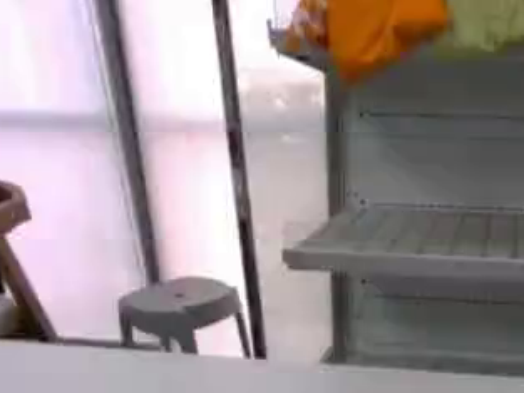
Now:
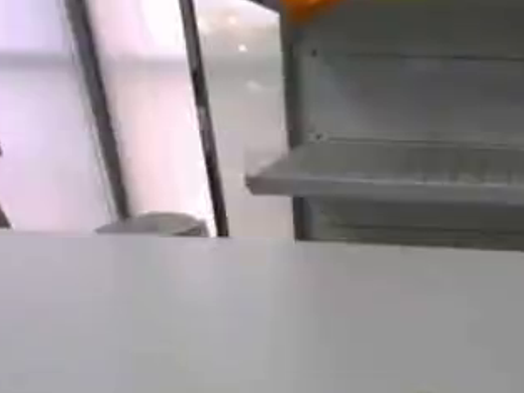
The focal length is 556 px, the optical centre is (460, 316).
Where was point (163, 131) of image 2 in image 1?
[197, 193]
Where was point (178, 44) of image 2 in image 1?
[215, 103]
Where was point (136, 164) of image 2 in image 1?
[167, 227]
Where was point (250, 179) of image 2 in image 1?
[288, 253]
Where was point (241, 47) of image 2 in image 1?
[278, 102]
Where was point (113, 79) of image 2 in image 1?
[149, 139]
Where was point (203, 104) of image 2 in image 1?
[239, 167]
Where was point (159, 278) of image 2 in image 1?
out of view
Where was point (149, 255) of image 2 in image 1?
[159, 389]
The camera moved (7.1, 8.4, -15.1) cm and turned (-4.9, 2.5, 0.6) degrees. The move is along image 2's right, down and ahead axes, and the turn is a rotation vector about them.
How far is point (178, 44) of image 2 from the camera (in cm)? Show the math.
Match in image 1: (215, 103)
Lens distortion: small
Corrected for the turn = (215, 103) rotated by (4.9, -2.5, -0.6) degrees = (173, 44)
Parallax in x = 173 - 178 = -5 px, too small to triangulate
Estimated depth ~ 157.6 cm
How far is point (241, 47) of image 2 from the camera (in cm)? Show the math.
Match in image 1: (278, 102)
Lens distortion: small
Corrected for the turn = (278, 102) rotated by (4.9, -2.5, -0.6) degrees = (241, 44)
Parallax in y = 44 - 47 = -3 px, too small to triangulate
Estimated depth ~ 154.1 cm
